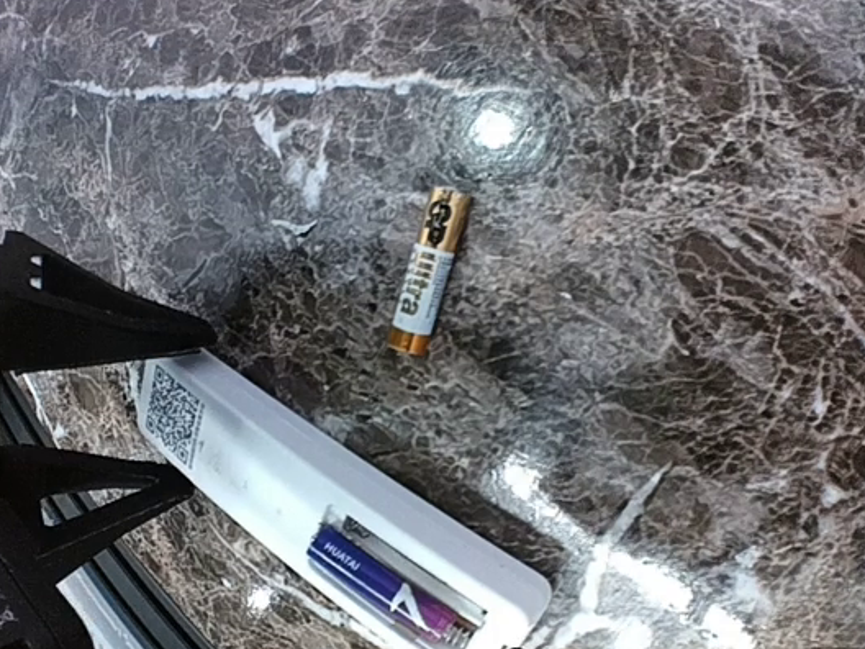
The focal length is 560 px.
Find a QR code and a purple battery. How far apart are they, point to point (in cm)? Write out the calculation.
QR code: pixel (174, 408), depth: about 17.3 cm
Purple battery: pixel (335, 553), depth: about 14.3 cm
Difference across the image: about 6.9 cm
Depth difference = 17.3 - 14.3 = 3.0 cm
Total distance = sqrt(difference across the image^2 + depth difference^2) = sqrt(6.9^2 + 3.0^2) = 7.5 cm
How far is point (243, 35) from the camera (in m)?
0.165
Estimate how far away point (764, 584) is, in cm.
11.2
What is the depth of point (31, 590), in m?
0.081
